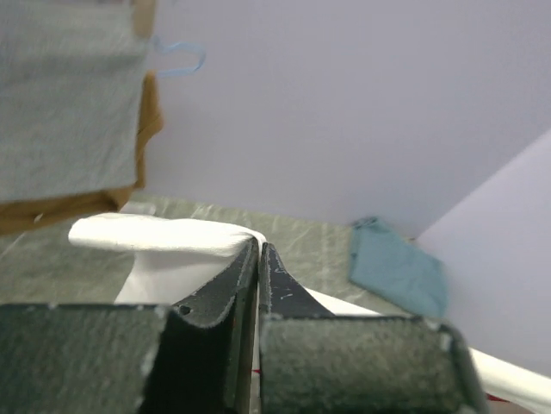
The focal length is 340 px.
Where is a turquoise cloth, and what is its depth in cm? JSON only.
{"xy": [389, 266], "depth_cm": 91.5}
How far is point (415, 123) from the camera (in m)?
0.73
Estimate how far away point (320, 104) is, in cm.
65.3
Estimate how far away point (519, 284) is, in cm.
79.8
